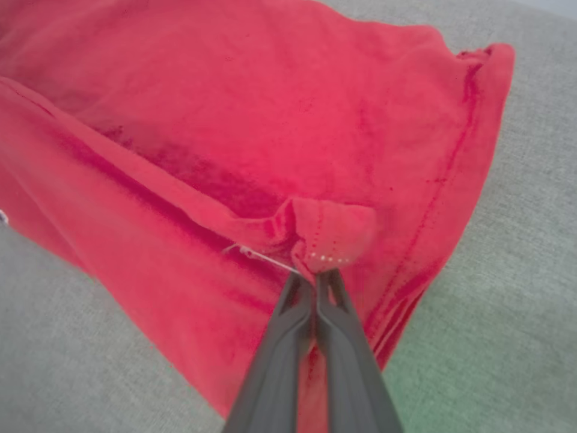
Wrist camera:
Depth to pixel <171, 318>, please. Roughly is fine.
0.14 m
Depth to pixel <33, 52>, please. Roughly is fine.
0.22 m
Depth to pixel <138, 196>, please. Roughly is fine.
0.16 m
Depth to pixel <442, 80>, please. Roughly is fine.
0.15 m
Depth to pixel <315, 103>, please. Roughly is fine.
0.17 m
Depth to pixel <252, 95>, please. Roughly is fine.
0.18 m
